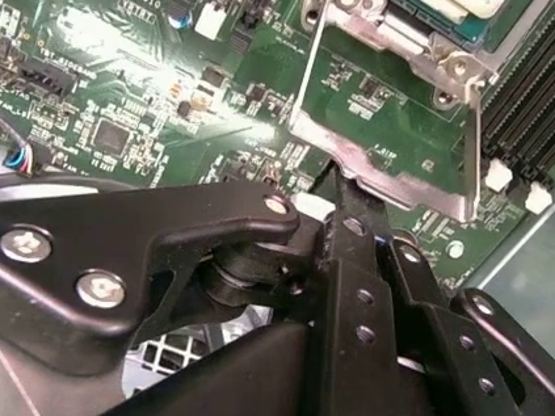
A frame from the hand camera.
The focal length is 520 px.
Operator: Which one is less deep in the scene, the point at (535, 166) or the point at (509, 360)?
Robot: point at (509, 360)
Operator: what's the real distance the point at (410, 221) to the point at (327, 54)
Answer in cm.
Robot: 7.8
Operator: Is the point at (16, 29) set back farther from the camera than the point at (496, 319)? (Y/N)
Robot: Y
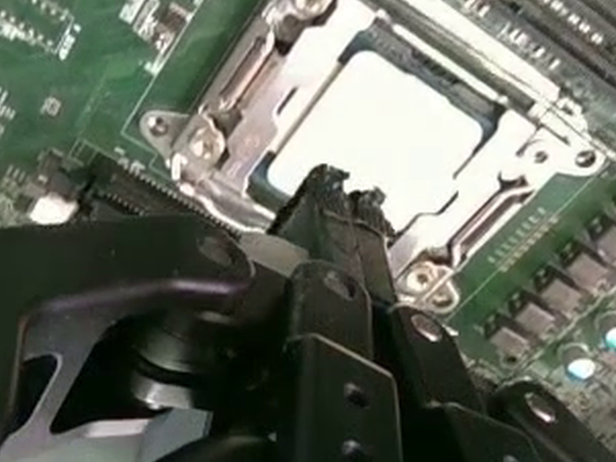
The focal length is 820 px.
Operator: Which one is less deep in the scene, the point at (557, 3) or the point at (338, 262)?
Robot: point at (338, 262)
Operator: what's the real distance the cpu at (393, 133) to the point at (146, 321)
Answer in cm.
Robot: 11.0
Operator: Is the point at (181, 371) set back farther from the camera than the cpu at (393, 133)? (Y/N)
Robot: N
